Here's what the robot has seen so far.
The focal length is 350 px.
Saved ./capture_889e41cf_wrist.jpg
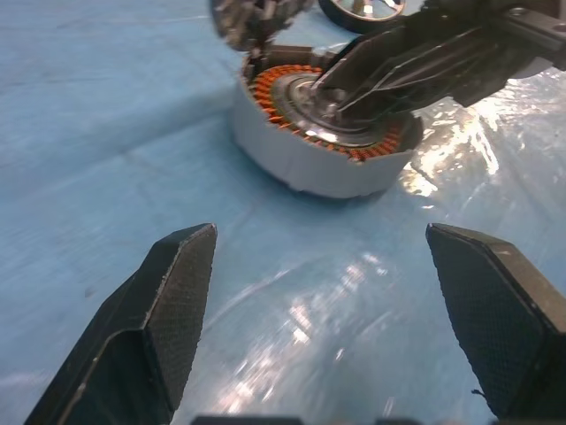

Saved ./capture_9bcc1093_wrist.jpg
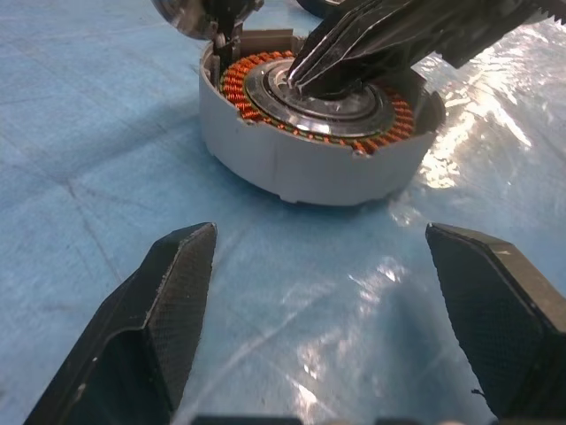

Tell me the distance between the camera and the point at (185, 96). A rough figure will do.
approx. 17 cm
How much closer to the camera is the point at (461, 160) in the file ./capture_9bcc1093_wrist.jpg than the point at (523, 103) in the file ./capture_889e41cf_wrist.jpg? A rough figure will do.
16 cm
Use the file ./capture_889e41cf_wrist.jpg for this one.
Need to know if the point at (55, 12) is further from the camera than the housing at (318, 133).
yep
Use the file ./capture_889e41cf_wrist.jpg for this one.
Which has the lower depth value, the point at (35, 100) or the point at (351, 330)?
the point at (351, 330)
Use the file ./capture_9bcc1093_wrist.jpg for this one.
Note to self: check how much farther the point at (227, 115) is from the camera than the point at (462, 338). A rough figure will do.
approx. 2 cm
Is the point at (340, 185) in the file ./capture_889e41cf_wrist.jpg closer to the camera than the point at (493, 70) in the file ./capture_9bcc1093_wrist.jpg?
yep
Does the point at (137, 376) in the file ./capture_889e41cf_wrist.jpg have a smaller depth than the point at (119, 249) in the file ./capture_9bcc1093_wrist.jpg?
yep
